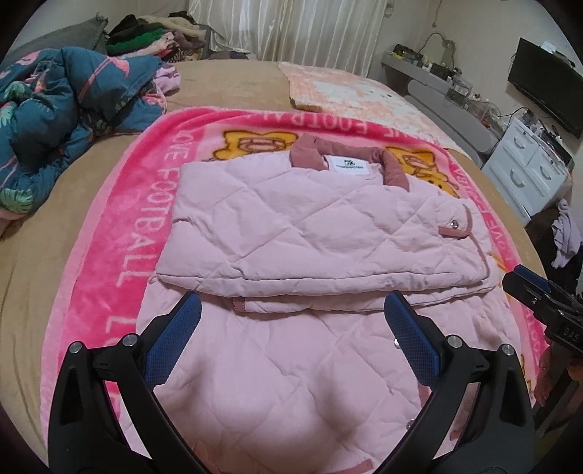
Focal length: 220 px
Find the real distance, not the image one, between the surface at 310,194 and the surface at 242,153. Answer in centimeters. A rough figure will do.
Approximately 23cm
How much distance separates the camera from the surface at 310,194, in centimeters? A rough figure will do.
Approximately 25cm
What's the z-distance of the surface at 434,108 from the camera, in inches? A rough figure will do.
Approximately 56in
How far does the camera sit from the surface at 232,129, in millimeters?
Approximately 457mm
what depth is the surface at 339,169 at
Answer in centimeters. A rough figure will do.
Approximately 40cm
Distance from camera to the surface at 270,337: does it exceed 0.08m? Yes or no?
Yes
